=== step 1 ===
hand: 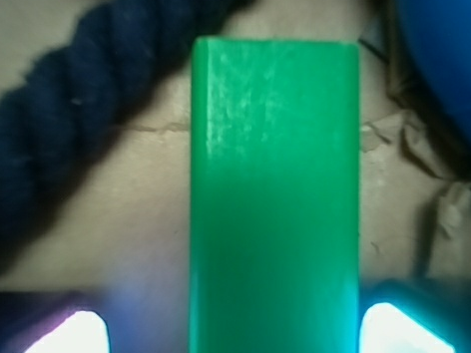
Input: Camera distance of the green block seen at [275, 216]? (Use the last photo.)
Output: 5.6 centimeters.
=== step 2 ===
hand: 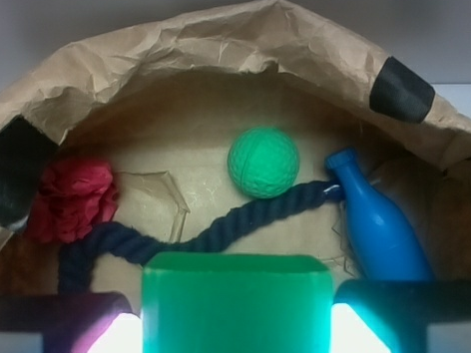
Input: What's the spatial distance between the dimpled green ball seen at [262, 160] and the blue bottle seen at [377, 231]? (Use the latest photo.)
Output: 7.3 centimeters.
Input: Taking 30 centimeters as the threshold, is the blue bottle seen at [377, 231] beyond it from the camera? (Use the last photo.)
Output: No.
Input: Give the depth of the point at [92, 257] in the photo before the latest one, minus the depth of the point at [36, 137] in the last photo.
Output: -5.1 centimeters.
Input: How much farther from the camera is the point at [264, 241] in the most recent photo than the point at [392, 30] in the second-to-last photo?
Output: 13.3 centimeters.
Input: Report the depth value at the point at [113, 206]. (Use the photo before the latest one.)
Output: 6.6 centimeters.
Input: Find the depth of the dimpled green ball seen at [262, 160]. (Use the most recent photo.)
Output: 17.7 centimeters.
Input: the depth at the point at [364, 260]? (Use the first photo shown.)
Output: 7.0 centimeters.
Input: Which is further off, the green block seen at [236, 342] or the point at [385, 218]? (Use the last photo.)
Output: The point at [385, 218].
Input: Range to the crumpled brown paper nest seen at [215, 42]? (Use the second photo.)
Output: 12.7 centimeters.
